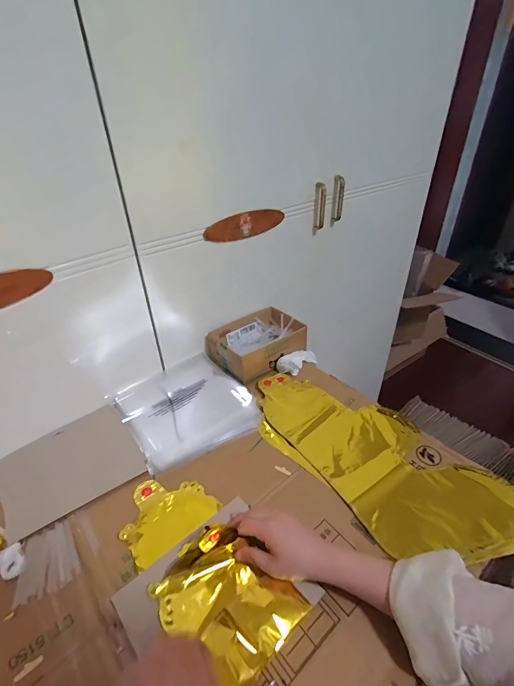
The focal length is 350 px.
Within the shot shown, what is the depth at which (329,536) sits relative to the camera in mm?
466

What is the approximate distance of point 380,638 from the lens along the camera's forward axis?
1.253 ft

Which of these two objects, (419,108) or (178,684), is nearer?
(178,684)

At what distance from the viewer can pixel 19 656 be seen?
369 mm

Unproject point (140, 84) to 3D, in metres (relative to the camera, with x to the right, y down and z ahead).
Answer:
(-0.184, -0.409, 0.548)

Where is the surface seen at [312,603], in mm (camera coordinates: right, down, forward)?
(65, 305, 406)

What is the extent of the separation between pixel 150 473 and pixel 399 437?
1.379ft

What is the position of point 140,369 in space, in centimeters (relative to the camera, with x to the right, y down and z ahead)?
(-23.9, 5.4, 71.0)

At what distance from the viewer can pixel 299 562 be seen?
15.84 inches

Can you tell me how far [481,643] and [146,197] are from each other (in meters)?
0.738

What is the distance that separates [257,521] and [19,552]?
310mm

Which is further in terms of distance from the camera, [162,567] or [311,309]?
[311,309]

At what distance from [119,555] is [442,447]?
20.42 inches

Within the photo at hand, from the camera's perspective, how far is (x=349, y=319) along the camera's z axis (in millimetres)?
1428

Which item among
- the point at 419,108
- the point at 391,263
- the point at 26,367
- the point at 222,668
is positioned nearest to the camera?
the point at 222,668

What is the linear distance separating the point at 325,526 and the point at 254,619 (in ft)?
0.472

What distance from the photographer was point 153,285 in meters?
0.647

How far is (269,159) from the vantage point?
1.016 m

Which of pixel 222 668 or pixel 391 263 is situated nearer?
pixel 222 668

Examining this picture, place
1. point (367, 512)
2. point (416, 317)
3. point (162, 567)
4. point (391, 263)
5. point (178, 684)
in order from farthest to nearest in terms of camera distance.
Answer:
point (416, 317), point (391, 263), point (367, 512), point (162, 567), point (178, 684)

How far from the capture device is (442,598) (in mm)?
352

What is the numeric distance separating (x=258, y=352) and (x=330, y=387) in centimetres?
16.0

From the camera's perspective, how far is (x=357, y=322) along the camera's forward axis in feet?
4.679
